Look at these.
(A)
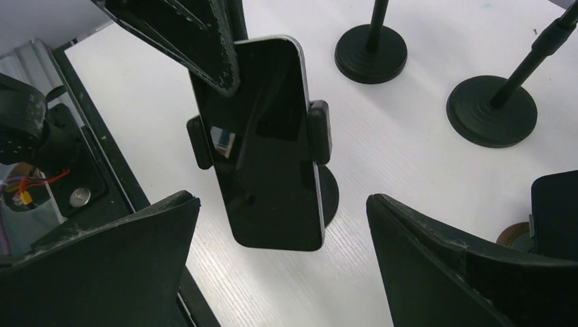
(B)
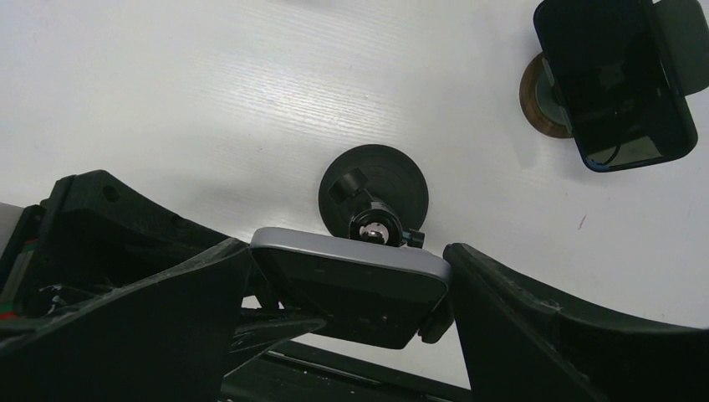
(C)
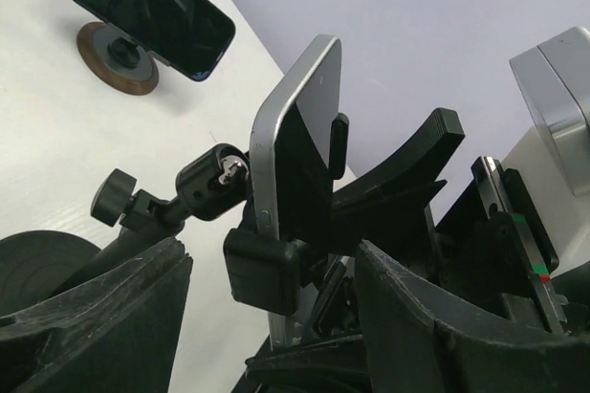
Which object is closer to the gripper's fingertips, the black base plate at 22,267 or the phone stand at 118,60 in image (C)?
black base plate
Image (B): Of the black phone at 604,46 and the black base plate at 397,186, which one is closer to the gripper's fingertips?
black base plate
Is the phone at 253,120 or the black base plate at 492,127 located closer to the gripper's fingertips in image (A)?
phone
